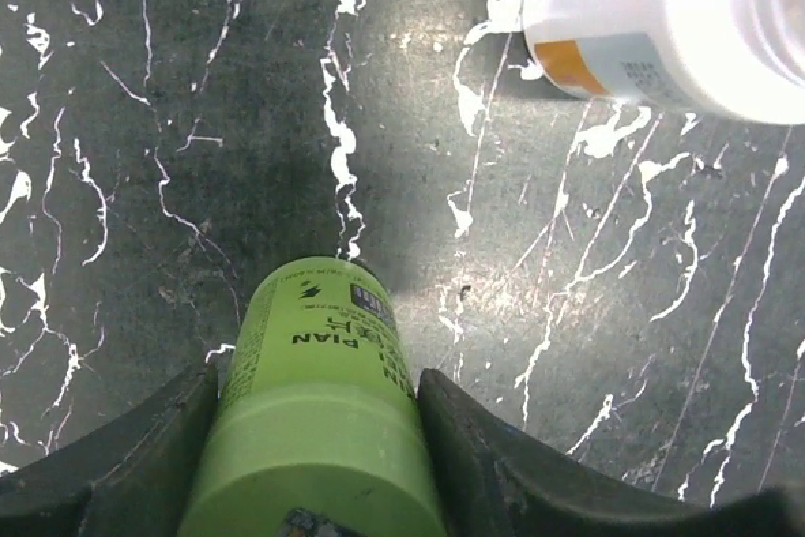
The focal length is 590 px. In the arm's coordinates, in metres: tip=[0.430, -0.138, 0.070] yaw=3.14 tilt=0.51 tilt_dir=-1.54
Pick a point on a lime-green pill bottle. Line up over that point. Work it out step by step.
Lime-green pill bottle: pixel (324, 428)
Where the gripper would land: (316, 379)
Offset right in the image ≈ 0.003 m
Offset up in the image ≈ 0.014 m (measured in the arm's xy plane; from this camera angle, the point appears below the landing spot)
Image right, in the arm's axes = (cos(yaw), sin(yaw)) = (cos(3.14), sin(3.14)) = (-1.000, 0.002)
Image up, in the arm's axes = (-sin(yaw), cos(yaw)) = (-0.002, -1.000)
Move = offset right × image right + offset up × image up = 0.003 × (-1.000, 0.002) + 0.014 × (-0.002, -1.000) = (-0.003, -0.014) m
Target = tip + move = (0.430, -0.138) + (-0.003, -0.014) = (0.427, -0.152) m
Distance to move = √((-0.003)² + (-0.014)²) = 0.014 m
Lined up before moving (within 0.02 m)? 0.014 < 0.02, so yes
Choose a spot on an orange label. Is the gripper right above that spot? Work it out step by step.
Orange label: pixel (572, 67)
Where the gripper would land: (316, 379)
Offset right in the image ≈ 0.061 m
Offset up in the image ≈ 0.074 m
Image right, in the arm's axes = (cos(yaw), sin(yaw)) = (cos(3.14), sin(3.14)) = (-1.000, 0.002)
Image up, in the arm's axes = (-sin(yaw), cos(yaw)) = (-0.002, -1.000)
Move = offset right × image right + offset up × image up = 0.061 × (-1.000, 0.002) + 0.074 × (-0.002, -1.000) = (-0.061, -0.074) m
Target = tip + move = (0.430, -0.138) + (-0.061, -0.074) = (0.369, -0.212) m
Distance to move = √((-0.061)² + (-0.074)²) = 0.096 m
Lined up (within 0.02 m)? 0.096 ≥ 0.02, so no
